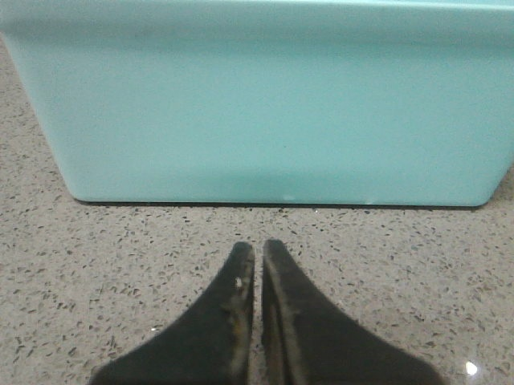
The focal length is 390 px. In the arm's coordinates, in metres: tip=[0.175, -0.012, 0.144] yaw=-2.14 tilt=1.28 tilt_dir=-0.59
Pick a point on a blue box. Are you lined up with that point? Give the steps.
Blue box: pixel (266, 103)
Spot straight below the gripper: (244, 364)
Offset right in the image ≈ 0.002 m
Offset up in the image ≈ 0.080 m
Image right, in the arm's axes = (cos(yaw), sin(yaw)) = (cos(-2.14), sin(-2.14)) = (-0.539, -0.842)
Image up, in the arm's axes = (-sin(yaw), cos(yaw)) = (0.842, -0.539)
Move = offset right · image right + offset up · image up = 0.002 · (-0.539, -0.842) + 0.080 · (0.842, -0.539) = (0.066, -0.045) m
Target = tip + move = (0.175, -0.012) + (0.066, -0.045) = (0.241, -0.057) m
Length of the move = √(0.066² + (-0.045)²) = 0.080 m
Lined up (within 0.02 m)? 0.080 ≥ 0.02, so no
